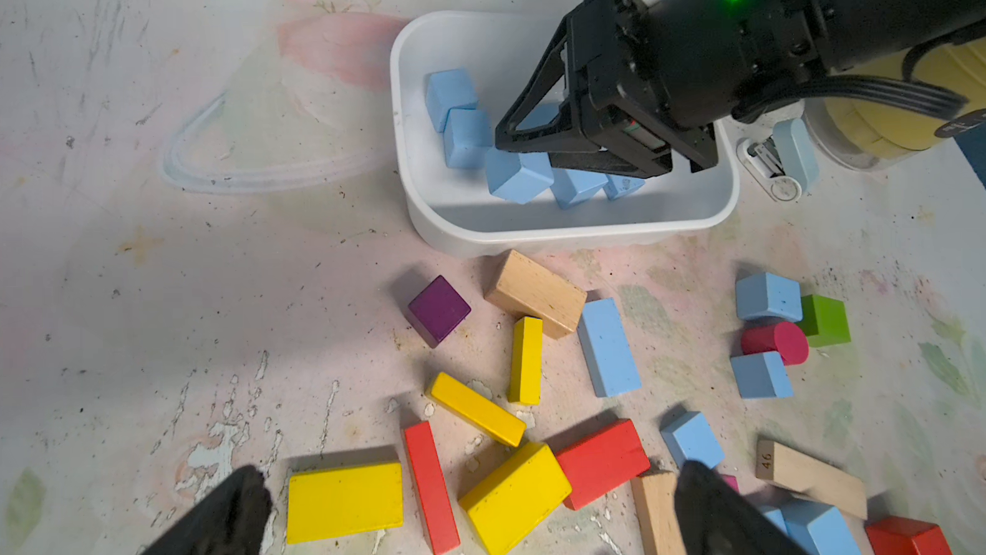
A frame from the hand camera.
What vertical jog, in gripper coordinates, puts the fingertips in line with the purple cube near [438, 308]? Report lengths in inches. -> 2.8 in down.
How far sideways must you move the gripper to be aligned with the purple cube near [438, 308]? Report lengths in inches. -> 0.7 in left.
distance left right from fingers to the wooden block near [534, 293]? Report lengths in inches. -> 1.7 in right.
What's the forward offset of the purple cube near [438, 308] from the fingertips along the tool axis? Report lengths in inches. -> 5.9 in.
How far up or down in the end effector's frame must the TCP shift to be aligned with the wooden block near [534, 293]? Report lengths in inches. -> 2.8 in down.
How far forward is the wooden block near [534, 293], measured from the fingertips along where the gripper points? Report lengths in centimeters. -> 16.7 cm.
